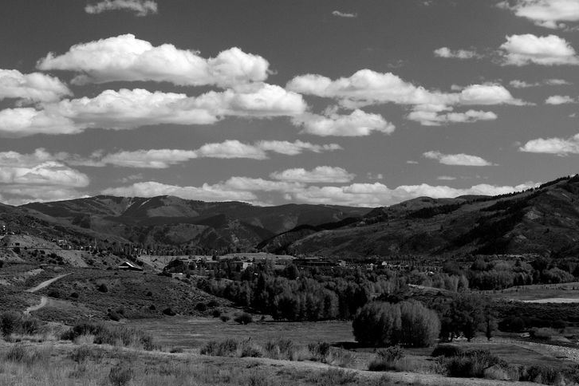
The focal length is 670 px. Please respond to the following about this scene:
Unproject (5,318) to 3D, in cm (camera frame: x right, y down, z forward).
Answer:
(-1656, 733, 3828)

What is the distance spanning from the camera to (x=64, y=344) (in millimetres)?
32982

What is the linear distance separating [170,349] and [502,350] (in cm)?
4290

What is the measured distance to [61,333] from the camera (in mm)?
39898

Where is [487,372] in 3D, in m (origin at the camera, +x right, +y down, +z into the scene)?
(8.66, 7.88, 29.94)

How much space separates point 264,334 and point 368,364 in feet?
144

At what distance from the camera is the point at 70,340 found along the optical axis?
3622 cm

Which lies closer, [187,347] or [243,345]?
[243,345]

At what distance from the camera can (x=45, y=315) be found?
6676 cm

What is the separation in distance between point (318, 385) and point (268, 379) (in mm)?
1881

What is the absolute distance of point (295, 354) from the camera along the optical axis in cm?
3502

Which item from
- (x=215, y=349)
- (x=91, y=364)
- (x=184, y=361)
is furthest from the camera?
(x=215, y=349)

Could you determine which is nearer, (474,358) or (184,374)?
(184,374)

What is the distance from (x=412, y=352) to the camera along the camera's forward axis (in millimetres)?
65731

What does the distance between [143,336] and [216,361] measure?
10.3 m

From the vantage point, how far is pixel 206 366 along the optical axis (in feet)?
90.5

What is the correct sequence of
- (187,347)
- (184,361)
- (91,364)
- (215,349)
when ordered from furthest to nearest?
(187,347), (215,349), (184,361), (91,364)

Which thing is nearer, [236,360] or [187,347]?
[236,360]

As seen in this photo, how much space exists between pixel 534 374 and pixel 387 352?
25.3ft

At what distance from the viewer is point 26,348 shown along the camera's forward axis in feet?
95.7

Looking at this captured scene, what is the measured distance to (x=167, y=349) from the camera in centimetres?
3834

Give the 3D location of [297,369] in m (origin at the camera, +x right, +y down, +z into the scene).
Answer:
(0.30, 7.32, 27.91)

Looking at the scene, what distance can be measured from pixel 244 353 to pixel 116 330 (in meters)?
8.34
